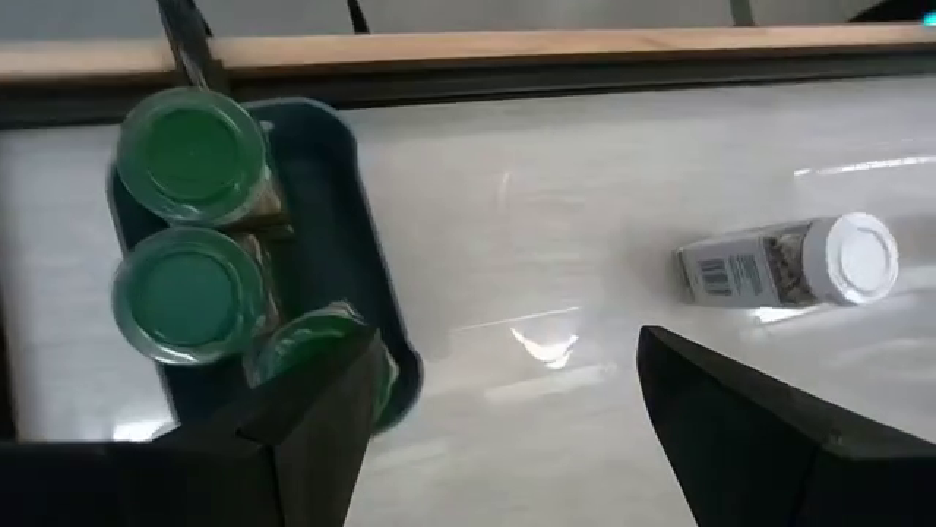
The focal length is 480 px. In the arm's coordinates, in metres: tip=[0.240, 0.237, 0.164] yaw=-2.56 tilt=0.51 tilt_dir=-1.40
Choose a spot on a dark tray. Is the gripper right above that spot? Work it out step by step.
Dark tray: at (329, 268)
Going straight down, the gripper lands at: (425, 334)
Offset right in the image ≈ -0.055 m
Offset up in the image ≈ 0.036 m
Image right, in the arm's axes = (cos(yaw), sin(yaw)) = (cos(-2.56), sin(-2.56)) = (-0.836, -0.549)
Image up, in the arm's axes = (-sin(yaw), cos(yaw)) = (0.549, -0.836)
Move = offset right × image right + offset up × image up = -0.055 × (-0.836, -0.549) + 0.036 × (0.549, -0.836) = (0.066, 0.000) m
Goal = tip + move = (0.240, 0.237) + (0.066, 0.000) = (0.306, 0.237) m
Distance to move = √(0.066² + 0.000²) = 0.066 m
Lined up (within 0.02 m)? 0.066 ≥ 0.02, so no
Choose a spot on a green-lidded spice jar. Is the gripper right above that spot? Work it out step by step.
Green-lidded spice jar: at (307, 337)
Going straight down, the gripper lands at: (425, 334)
Offset right in the image ≈ -0.053 m
Offset up in the image ≈ 0.001 m
Image right, in the arm's axes = (cos(yaw), sin(yaw)) = (cos(-2.56), sin(-2.56)) = (-0.836, -0.549)
Image up, in the arm's axes = (-sin(yaw), cos(yaw)) = (0.549, -0.836)
Move = offset right × image right + offset up × image up = -0.053 × (-0.836, -0.549) + 0.001 × (0.549, -0.836) = (0.045, 0.028) m
Goal = tip + move = (0.240, 0.237) + (0.045, 0.028) = (0.285, 0.265) m
Distance to move = √(0.045² + 0.028²) = 0.053 m
Lined up (within 0.02 m)? 0.053 ≥ 0.02, so no
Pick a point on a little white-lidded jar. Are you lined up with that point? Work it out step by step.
Little white-lidded jar: at (800, 264)
Going straight down, the gripper lands at: (425, 334)
Offset right in the image ≈ 0.175 m
Offset up in the image ≈ 0.035 m
Image right, in the arm's axes = (cos(yaw), sin(yaw)) = (cos(-2.56), sin(-2.56)) = (-0.836, -0.549)
Image up, in the arm's axes = (-sin(yaw), cos(yaw)) = (0.549, -0.836)
Move = offset right × image right + offset up × image up = 0.175 × (-0.836, -0.549) + 0.035 × (0.549, -0.836) = (-0.127, -0.125) m
Goal = tip + move = (0.240, 0.237) + (-0.127, -0.125) = (0.113, 0.112) m
Distance to move = √((-0.127)² + (-0.125)²) = 0.178 m
Lined up (within 0.02 m)? 0.178 ≥ 0.02, so no
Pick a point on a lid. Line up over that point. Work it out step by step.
Lid: at (850, 243)
Going straight down, the gripper lands at: (425, 334)
Offset right in the image ≈ 0.185 m
Offset up in the image ≈ 0.043 m
Image right, in the arm's axes = (cos(yaw), sin(yaw)) = (cos(-2.56), sin(-2.56)) = (-0.836, -0.549)
Image up, in the arm's axes = (-sin(yaw), cos(yaw)) = (0.549, -0.836)
Move = offset right × image right + offset up × image up = 0.185 × (-0.836, -0.549) + 0.043 × (0.549, -0.836) = (-0.131, -0.138) m
Goal = tip + move = (0.240, 0.237) + (-0.131, -0.138) = (0.109, 0.099) m
Distance to move = √((-0.131)² + (-0.138)²) = 0.190 m
Lined up before the move (within 0.02 m)? 0.190 ≥ 0.02, so no
